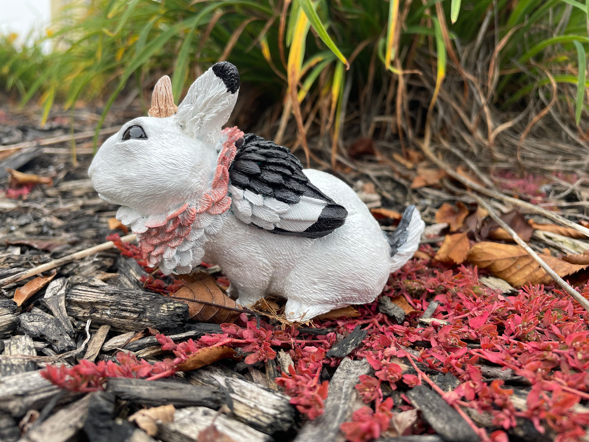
### What's the range from the camera to the charred wood chip at (165, 393), in cm? Just the number.
16.2

### From the camera, how far is the gray driftwood piece at (125, 308), in cm? Just the number.
20.2

### From the camera, how far is the white resin figurine at (243, 206), in cm? Just the number.
19.1

### I need the actual distance from the white resin figurine at (243, 206) to the gray driftwood piece at (125, 308), not the on-screen one. I need it in cm. Just the number.
5.9

### The spot at pixel (306, 212) — depth, in cm? Just the number.
19.2

### Find the depth of the spot at pixel (291, 188). I need it in cm. Just the number.
19.3

### distance from camera to the spot at pixel (335, 288), in cm? Just the number.
20.5

